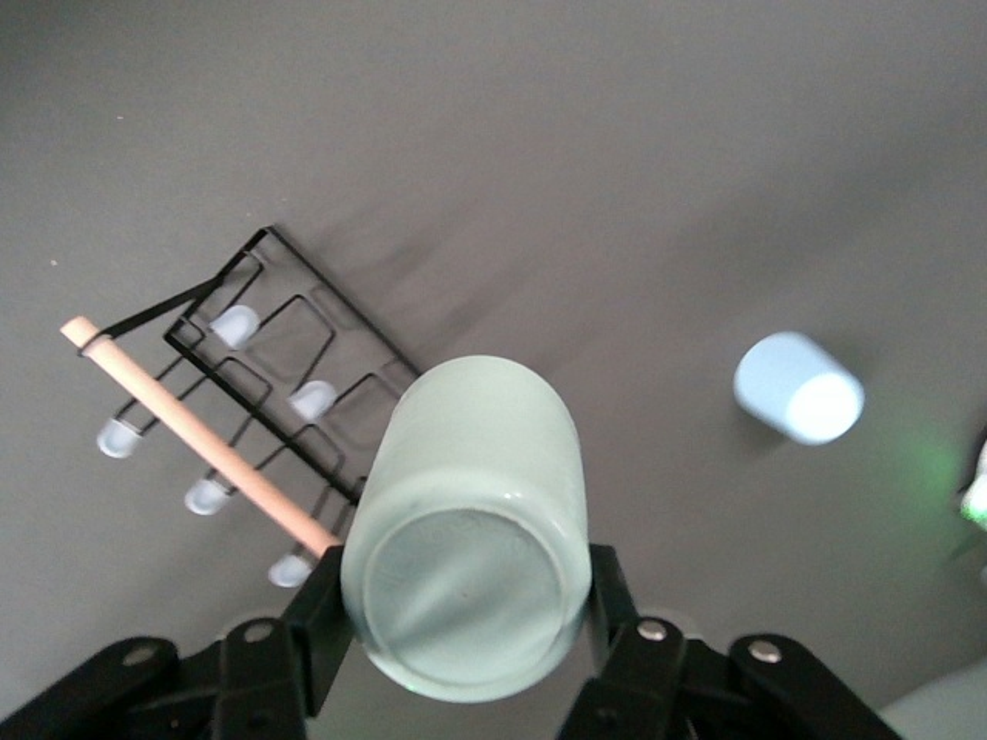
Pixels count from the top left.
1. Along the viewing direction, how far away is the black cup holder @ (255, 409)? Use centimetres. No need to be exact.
51
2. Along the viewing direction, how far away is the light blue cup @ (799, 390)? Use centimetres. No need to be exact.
45
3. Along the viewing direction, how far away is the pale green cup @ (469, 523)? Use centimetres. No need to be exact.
13
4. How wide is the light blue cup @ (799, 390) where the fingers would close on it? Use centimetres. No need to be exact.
10
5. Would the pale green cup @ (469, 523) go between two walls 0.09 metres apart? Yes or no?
Yes
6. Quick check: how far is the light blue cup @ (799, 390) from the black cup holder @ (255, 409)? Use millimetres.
444
